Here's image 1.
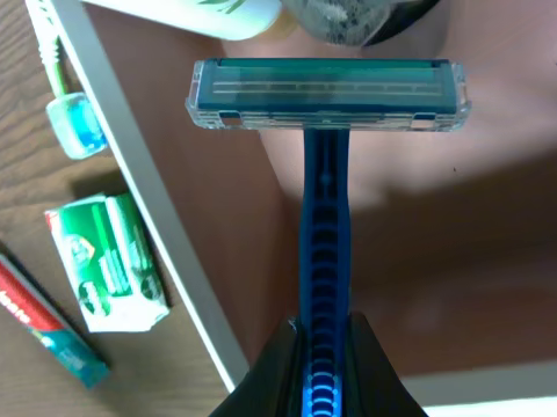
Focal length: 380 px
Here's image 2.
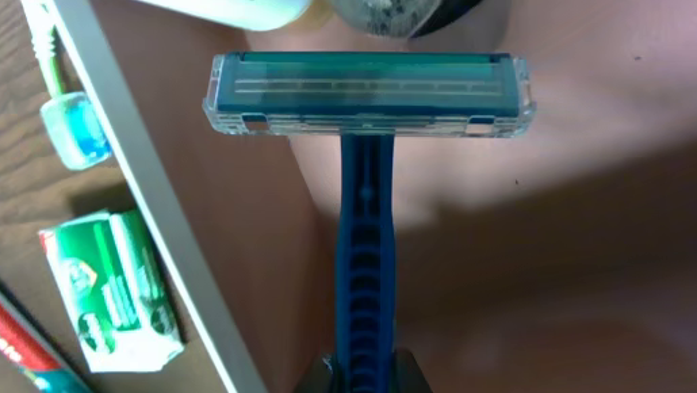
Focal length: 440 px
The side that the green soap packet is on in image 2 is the left.
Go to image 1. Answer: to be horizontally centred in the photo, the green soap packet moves right.
